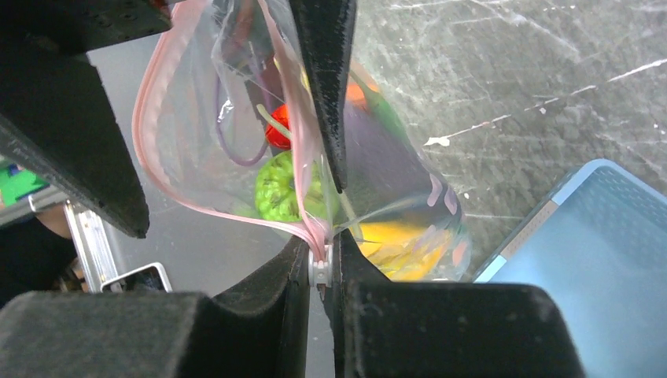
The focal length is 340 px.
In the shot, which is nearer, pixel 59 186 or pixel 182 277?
pixel 59 186

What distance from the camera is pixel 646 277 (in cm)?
41.0

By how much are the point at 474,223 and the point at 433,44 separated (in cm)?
24.9

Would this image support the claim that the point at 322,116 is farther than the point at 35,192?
No

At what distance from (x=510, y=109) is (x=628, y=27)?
6.12 inches

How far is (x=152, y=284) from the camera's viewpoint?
614 mm

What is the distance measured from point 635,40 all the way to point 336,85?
1.579 ft

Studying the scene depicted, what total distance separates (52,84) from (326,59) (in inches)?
3.76

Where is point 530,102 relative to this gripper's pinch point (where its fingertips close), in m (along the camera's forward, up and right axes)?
(0.285, 0.127, 0.251)

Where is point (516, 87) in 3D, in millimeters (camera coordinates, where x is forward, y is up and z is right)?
(438, 129, 228)

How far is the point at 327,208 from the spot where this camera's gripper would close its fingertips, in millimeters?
21

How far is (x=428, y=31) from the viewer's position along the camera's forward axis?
463 millimetres

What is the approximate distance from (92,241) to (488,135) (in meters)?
0.731

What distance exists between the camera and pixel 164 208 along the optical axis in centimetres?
60.3

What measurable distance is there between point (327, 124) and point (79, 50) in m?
0.106

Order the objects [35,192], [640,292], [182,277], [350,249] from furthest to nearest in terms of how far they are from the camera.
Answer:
[35,192] → [182,277] → [640,292] → [350,249]

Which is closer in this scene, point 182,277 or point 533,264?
point 533,264

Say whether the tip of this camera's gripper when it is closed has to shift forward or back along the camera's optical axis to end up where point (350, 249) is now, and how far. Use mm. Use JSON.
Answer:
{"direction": "back", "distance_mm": 41}

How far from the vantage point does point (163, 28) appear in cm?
13.4

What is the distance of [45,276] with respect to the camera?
857 mm

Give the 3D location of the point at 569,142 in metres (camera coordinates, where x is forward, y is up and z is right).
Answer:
(0.426, 0.056, 0.289)

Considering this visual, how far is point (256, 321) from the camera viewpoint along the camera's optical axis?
0.045m

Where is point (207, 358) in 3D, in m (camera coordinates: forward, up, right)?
(0.030, -0.015, -0.012)

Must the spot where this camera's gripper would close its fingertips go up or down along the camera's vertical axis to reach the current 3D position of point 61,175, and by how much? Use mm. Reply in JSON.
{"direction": "up", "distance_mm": 23}

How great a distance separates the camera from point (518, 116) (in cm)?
43.9

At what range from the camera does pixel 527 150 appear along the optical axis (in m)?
0.439

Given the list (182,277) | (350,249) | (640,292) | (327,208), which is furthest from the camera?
(182,277)
